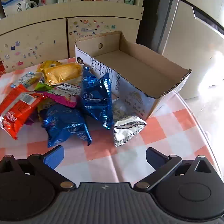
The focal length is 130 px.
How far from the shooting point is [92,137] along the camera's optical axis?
0.759ft

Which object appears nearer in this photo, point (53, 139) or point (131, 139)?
point (53, 139)

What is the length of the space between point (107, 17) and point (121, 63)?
0.573 ft

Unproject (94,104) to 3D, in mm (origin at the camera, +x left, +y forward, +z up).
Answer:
(28, 198, 11)

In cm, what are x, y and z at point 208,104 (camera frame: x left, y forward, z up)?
(-79.5, 84.0, 7.3)

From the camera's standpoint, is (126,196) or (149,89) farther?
(149,89)

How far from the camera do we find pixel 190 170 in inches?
2.40

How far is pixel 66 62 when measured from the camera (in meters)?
0.403

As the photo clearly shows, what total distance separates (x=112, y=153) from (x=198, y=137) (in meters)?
0.217

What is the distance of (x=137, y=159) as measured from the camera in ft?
0.709

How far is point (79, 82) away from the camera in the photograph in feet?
0.992

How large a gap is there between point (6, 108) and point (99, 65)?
0.726ft

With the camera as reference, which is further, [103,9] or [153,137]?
[103,9]

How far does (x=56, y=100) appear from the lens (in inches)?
8.45

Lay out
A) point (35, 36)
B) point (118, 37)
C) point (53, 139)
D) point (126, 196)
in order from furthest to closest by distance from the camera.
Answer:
point (118, 37)
point (35, 36)
point (53, 139)
point (126, 196)

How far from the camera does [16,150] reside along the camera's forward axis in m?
0.189

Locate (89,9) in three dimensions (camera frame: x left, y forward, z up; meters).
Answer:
(0.067, 0.307, 0.331)

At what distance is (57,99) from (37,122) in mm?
74

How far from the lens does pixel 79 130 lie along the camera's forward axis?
0.185m

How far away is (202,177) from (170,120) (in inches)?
9.55

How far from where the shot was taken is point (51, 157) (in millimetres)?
92

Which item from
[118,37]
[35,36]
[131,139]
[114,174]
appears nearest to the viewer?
[114,174]

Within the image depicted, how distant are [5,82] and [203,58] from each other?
33.21 inches
